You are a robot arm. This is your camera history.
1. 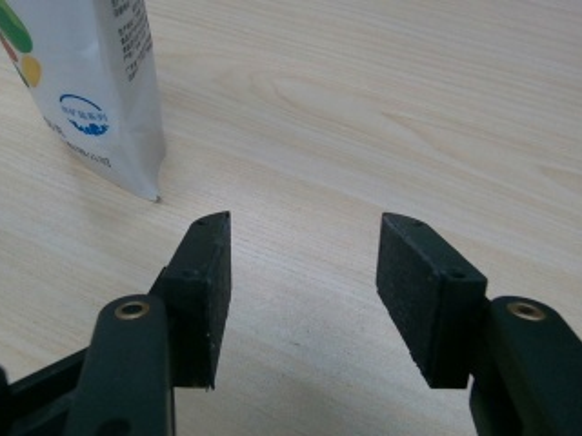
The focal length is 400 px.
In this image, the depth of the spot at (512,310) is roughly 68 millimetres.
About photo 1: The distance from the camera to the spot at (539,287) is 169 millimetres.
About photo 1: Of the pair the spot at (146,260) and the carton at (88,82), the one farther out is the spot at (146,260).
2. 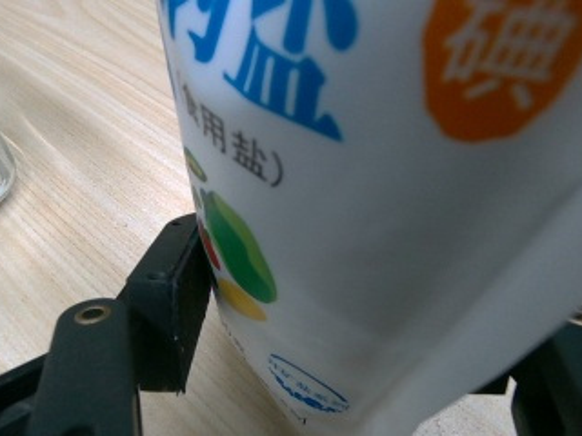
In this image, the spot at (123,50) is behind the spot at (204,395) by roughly 107 millimetres.
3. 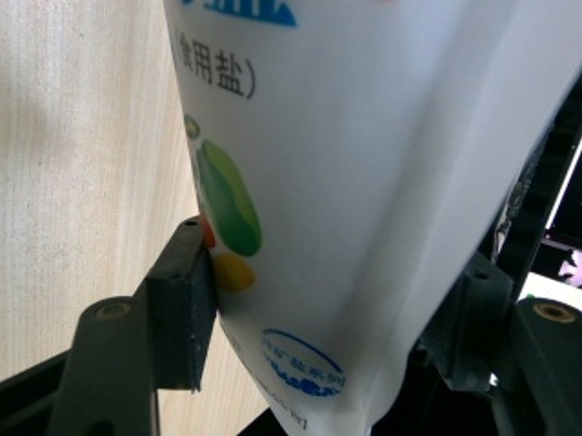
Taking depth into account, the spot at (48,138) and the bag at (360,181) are 153 millimetres apart.
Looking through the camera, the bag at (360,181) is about 57 millimetres away.
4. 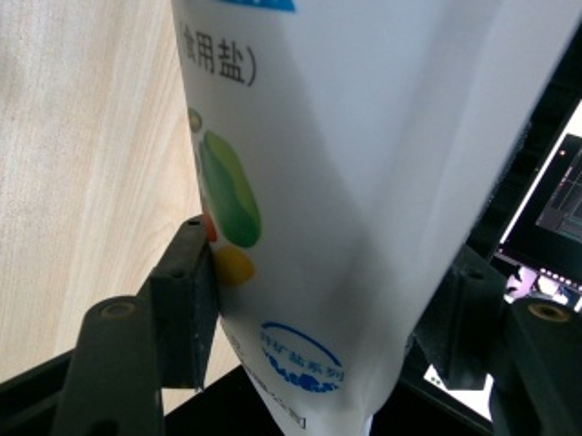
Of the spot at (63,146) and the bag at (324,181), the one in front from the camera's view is the bag at (324,181).
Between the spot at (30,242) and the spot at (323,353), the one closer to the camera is the spot at (323,353).
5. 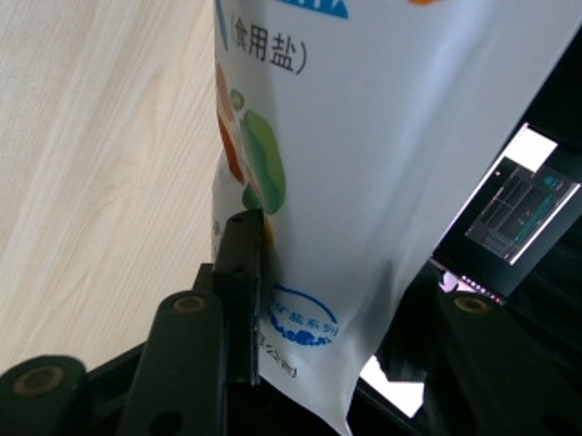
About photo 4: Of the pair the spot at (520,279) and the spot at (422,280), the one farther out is the spot at (520,279).
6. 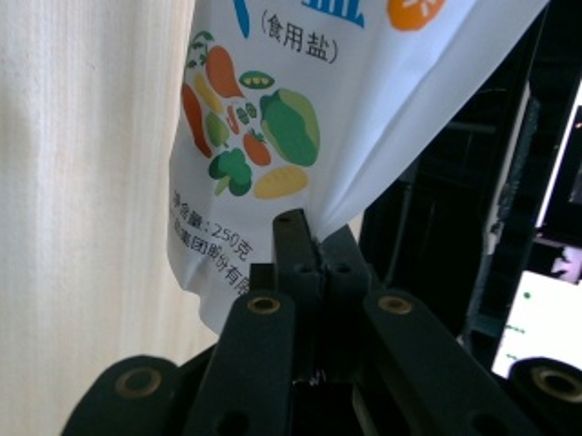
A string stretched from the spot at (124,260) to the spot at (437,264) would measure 1177 millimetres.
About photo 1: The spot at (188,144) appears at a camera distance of 195 millimetres.
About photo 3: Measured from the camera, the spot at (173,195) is 225 millimetres away.
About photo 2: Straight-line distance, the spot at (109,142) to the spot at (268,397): 127 millimetres.
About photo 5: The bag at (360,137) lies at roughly 67 millimetres from the camera.
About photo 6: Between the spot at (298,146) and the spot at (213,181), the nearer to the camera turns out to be the spot at (298,146).
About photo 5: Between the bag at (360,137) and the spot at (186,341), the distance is 43 millimetres.
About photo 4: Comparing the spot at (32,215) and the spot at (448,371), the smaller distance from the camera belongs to the spot at (448,371).
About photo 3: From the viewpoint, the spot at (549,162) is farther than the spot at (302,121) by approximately 1316 millimetres.
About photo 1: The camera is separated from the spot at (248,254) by 161 millimetres.
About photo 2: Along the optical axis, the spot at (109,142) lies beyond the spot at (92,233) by 30 millimetres.
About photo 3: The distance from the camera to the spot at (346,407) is 84 millimetres.
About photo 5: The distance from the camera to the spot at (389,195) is 71 millimetres.
